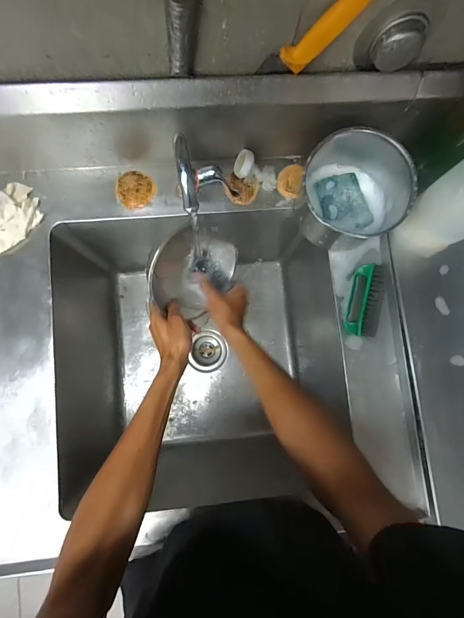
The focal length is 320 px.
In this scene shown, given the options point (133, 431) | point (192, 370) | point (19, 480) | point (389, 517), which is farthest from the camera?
point (192, 370)

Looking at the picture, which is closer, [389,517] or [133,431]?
[389,517]

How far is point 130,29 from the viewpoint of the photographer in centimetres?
37.8

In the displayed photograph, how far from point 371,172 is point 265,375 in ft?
1.359

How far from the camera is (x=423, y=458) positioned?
0.541 metres

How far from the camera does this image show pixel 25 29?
0.375 meters

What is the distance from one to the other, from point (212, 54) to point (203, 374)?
71.4 centimetres

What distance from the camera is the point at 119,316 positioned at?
0.888 metres

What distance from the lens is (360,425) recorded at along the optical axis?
21.78 inches

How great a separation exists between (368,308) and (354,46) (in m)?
0.382

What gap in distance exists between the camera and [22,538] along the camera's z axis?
51.2 cm

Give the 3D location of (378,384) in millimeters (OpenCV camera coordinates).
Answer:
(262, 136, 566)

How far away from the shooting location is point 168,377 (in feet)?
1.486

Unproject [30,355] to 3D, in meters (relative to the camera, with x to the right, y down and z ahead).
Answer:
(-0.347, 0.080, 0.542)

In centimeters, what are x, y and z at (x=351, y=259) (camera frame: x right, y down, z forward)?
(22.3, -9.2, 58.7)

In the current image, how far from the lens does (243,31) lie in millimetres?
396

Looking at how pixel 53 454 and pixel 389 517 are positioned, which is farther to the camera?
pixel 53 454

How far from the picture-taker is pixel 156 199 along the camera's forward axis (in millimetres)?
585

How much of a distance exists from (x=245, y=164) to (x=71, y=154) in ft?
1.096

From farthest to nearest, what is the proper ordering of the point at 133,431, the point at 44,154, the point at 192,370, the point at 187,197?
1. the point at 192,370
2. the point at 44,154
3. the point at 133,431
4. the point at 187,197

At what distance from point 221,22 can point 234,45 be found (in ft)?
0.108

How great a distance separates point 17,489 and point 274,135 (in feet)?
2.450
